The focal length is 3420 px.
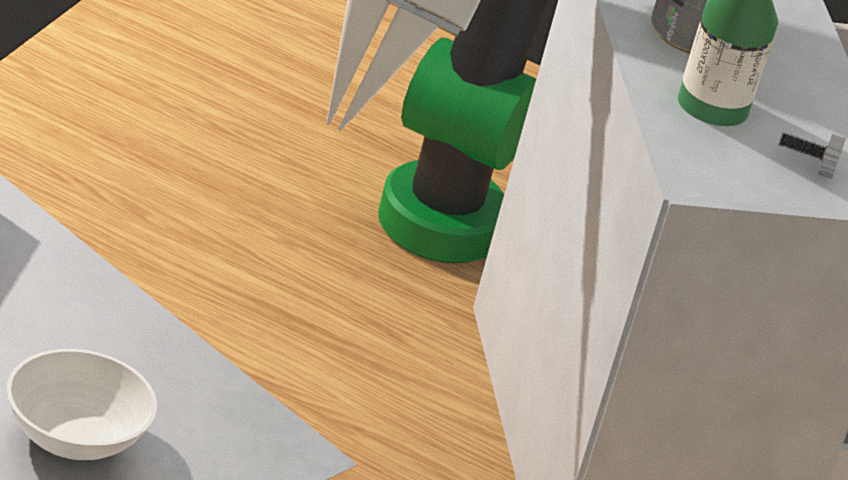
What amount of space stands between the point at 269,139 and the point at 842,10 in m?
1.901

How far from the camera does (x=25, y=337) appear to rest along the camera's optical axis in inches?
100.48

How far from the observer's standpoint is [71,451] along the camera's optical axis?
2.416 metres

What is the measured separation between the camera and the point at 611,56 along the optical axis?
2.396 m

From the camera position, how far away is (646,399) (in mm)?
2348

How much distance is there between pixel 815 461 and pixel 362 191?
550 millimetres

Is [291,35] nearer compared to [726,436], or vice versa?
[726,436]

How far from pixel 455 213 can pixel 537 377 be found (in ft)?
0.883

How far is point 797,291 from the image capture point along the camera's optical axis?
2.310 m

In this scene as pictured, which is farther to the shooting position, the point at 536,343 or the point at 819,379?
the point at 536,343

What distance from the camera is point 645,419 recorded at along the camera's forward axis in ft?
7.740

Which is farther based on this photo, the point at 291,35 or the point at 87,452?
the point at 291,35

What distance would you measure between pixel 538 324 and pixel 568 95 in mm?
171

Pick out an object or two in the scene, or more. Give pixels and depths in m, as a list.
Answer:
- bolt [817,151]: 2.310 m

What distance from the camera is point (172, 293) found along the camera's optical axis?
263.6 cm

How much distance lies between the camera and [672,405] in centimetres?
235.5

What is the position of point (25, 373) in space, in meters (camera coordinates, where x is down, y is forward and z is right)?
(0.096, 2.470, -0.288)

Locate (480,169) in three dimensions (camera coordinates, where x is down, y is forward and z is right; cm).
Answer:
(-5.6, 272.2, 4.5)
